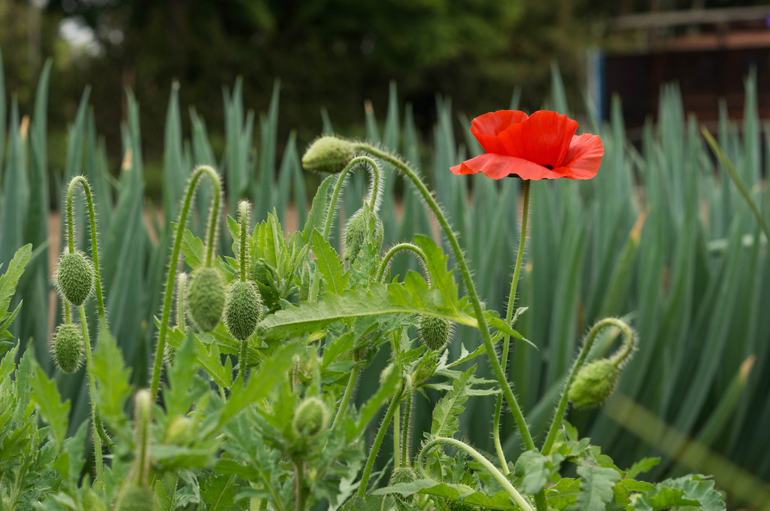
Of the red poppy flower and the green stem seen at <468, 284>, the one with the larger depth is the red poppy flower.
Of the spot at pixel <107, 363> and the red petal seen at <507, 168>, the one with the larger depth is the red petal seen at <507, 168>.
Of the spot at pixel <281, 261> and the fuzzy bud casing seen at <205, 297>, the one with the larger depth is the spot at pixel <281, 261>.
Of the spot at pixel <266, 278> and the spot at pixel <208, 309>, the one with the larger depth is the spot at pixel <266, 278>.
